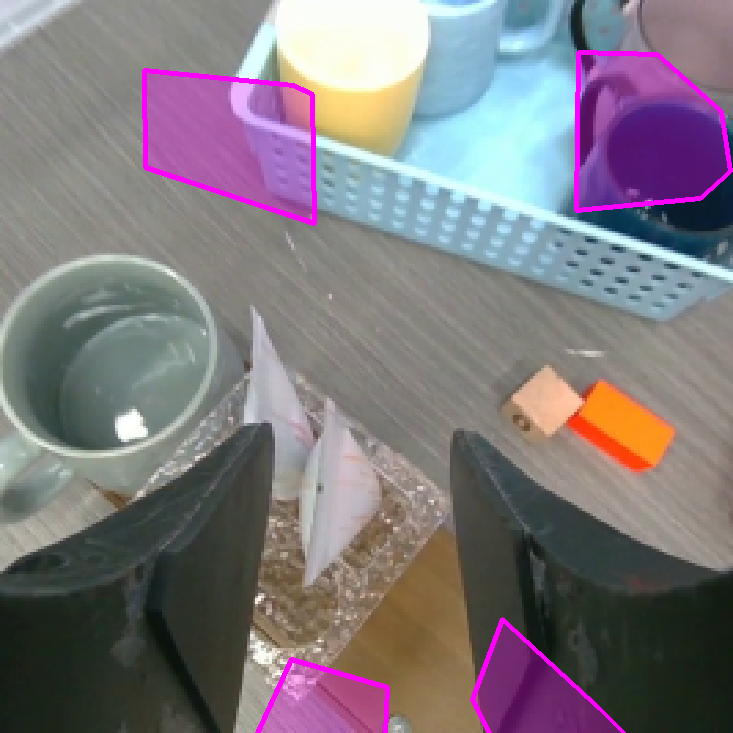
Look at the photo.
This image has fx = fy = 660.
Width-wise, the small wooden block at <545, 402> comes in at 3.7 cm.
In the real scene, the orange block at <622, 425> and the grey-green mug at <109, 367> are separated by 28.1 cm, point to point.
